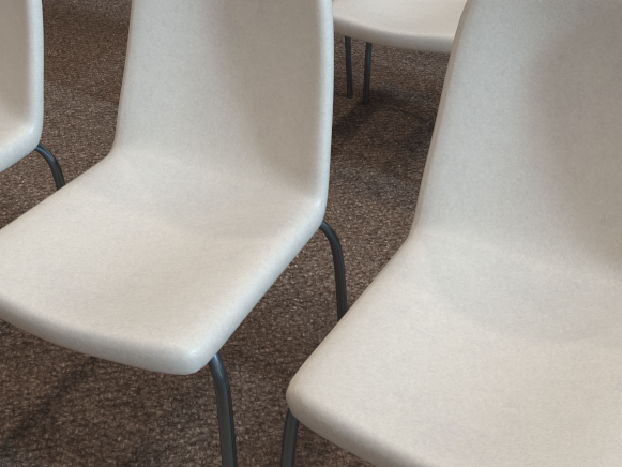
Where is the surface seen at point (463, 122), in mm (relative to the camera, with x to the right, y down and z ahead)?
(236, -170, 1445)

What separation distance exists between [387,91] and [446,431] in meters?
1.99

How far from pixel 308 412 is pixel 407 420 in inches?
4.8

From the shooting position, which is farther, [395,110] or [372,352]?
[395,110]

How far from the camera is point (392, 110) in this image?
9.63 ft

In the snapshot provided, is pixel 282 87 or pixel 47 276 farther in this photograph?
pixel 282 87

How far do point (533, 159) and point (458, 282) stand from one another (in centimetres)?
22

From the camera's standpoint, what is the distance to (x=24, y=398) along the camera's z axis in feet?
6.22

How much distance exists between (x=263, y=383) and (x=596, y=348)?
0.79 meters

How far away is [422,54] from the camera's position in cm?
332

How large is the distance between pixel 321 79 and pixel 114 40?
2089 mm

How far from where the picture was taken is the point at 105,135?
110 inches

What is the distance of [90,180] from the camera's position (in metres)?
1.65

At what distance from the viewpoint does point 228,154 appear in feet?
5.50

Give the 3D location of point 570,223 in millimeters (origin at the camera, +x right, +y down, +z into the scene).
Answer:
(394, -16, 1443)

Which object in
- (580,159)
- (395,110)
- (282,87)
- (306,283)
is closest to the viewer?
(580,159)

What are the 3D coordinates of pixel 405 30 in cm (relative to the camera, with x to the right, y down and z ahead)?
(23, -50, 228)

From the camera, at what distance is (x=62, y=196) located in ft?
5.27

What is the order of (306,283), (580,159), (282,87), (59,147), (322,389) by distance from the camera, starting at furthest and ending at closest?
(59,147)
(306,283)
(282,87)
(580,159)
(322,389)

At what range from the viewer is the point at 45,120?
287 centimetres

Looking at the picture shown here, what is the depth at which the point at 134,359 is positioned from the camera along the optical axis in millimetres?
1322

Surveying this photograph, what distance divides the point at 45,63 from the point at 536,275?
89.9 inches
